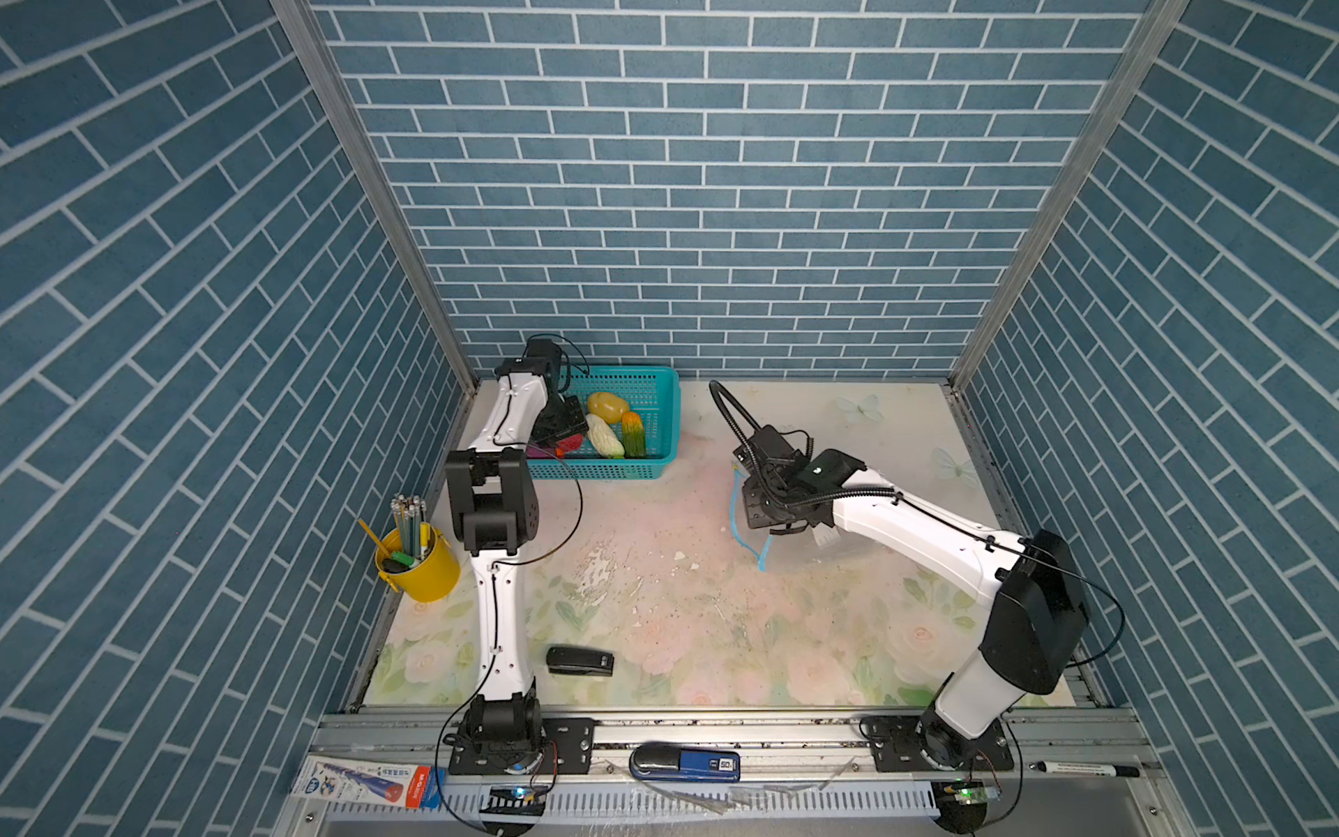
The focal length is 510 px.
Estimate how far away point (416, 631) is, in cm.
86.4
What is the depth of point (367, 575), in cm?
88.2
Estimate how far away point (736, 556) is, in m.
0.95
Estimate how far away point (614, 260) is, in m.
1.02
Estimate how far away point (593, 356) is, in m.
1.22
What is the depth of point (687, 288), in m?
1.07
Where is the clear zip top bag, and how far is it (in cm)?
(773, 548), 81.1 cm
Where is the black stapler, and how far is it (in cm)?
(562, 660), 79.9 cm
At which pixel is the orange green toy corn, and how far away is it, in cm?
(632, 430), 108.0 cm
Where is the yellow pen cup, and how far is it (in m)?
(436, 577), 0.823 m
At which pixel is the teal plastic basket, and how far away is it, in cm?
(654, 393), 114.4 cm
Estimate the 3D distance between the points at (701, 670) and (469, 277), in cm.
87.2
